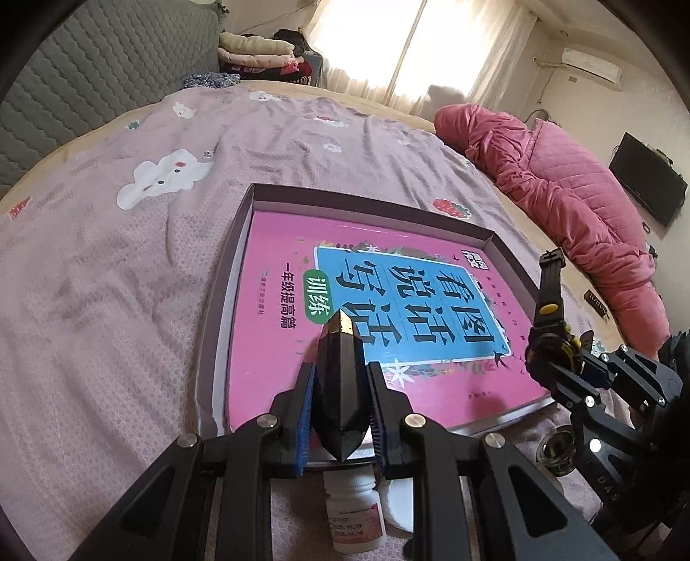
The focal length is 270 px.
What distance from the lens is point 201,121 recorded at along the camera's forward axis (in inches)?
14.88

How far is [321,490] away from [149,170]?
0.37m

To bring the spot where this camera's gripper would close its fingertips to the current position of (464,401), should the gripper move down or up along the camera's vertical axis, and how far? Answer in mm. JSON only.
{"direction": "down", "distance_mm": 33}

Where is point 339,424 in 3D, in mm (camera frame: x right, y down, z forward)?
(-1, 48, 95)

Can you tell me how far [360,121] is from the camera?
62.2 cm

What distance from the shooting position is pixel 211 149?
1.023 ft

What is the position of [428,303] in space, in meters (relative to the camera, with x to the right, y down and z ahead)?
(0.071, 0.001, 0.212)

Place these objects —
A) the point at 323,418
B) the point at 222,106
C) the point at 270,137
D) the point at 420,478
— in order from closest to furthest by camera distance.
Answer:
the point at 420,478 → the point at 323,418 → the point at 270,137 → the point at 222,106

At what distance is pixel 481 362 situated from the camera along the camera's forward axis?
185 millimetres

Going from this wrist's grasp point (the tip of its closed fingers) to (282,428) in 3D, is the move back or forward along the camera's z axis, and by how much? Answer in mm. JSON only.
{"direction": "back", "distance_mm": 54}

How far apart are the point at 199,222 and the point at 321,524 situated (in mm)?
239

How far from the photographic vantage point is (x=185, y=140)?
12.22 inches

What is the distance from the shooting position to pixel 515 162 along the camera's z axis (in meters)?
0.65

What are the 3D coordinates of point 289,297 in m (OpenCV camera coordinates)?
(-0.036, -0.003, 0.179)

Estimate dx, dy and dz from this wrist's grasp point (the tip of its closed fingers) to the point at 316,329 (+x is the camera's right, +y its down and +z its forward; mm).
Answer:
(-16, -17, 37)

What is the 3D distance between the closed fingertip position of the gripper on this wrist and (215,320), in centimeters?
7.2

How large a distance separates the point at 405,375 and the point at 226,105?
0.70 meters

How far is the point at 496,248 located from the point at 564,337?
8.37 inches

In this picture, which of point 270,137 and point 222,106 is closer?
point 270,137

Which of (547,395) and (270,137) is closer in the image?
(547,395)

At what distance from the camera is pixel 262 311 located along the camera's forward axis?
0.539 feet

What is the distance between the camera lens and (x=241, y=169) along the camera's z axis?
295mm

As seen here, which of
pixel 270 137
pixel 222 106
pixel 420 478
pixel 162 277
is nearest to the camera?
pixel 420 478

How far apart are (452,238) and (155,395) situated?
0.33m

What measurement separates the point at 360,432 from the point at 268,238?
6.76 inches

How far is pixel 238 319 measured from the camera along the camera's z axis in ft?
0.51

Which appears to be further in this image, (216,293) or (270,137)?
(270,137)
